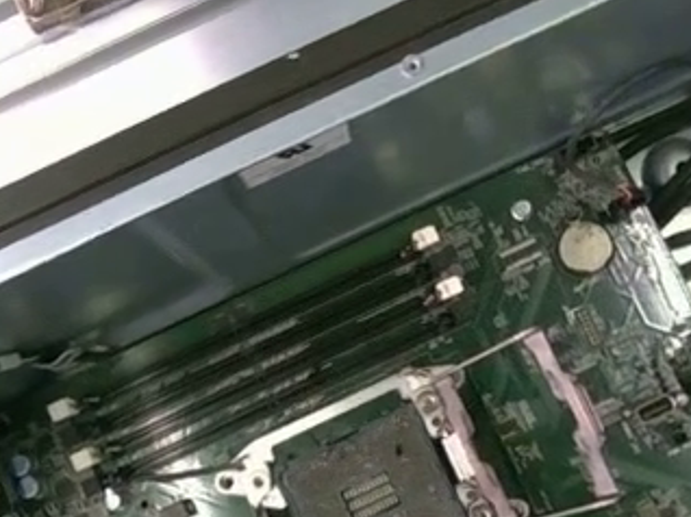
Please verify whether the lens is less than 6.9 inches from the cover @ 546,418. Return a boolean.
False
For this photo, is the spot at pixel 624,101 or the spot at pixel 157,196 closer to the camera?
The spot at pixel 157,196.
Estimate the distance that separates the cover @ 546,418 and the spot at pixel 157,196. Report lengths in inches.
7.4 inches.
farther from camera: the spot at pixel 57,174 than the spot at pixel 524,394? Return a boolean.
False
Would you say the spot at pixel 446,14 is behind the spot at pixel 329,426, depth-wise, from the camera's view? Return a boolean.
False
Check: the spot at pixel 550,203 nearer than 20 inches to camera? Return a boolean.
True
